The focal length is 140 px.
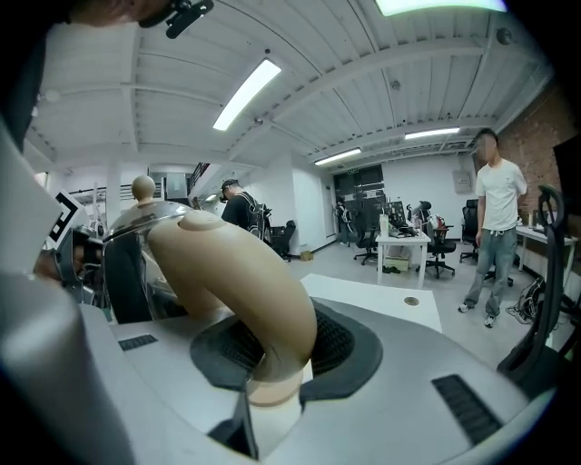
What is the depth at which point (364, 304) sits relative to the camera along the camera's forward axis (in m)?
0.44

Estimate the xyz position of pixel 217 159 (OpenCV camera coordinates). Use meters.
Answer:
(-1.730, -1.713, 2.887)

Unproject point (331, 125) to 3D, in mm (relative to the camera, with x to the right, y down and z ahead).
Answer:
(888, -2173, 2386)

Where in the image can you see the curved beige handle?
(236, 262)

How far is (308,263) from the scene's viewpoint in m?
3.18

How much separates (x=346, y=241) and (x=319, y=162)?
103.64 inches

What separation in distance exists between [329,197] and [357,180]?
1178mm

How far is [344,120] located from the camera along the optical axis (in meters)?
2.17

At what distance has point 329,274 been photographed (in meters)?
2.42

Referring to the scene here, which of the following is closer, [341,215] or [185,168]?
[341,215]

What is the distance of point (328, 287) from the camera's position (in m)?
0.61

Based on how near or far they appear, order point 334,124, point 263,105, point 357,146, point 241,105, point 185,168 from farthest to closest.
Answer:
point 185,168, point 357,146, point 334,124, point 263,105, point 241,105

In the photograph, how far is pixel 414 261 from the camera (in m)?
2.13

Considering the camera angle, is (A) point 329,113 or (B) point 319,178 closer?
(A) point 329,113

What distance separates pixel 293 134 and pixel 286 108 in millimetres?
1022

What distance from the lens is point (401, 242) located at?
123.9 cm

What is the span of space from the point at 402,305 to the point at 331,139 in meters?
3.64

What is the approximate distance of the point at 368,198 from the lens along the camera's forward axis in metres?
4.21
